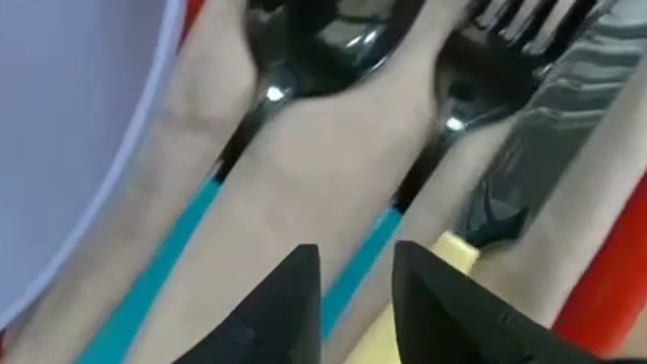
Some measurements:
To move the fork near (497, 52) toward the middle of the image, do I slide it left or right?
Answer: left
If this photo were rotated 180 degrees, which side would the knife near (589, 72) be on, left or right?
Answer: left
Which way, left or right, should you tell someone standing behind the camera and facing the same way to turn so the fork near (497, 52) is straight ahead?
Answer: right
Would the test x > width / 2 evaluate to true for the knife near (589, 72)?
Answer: yes
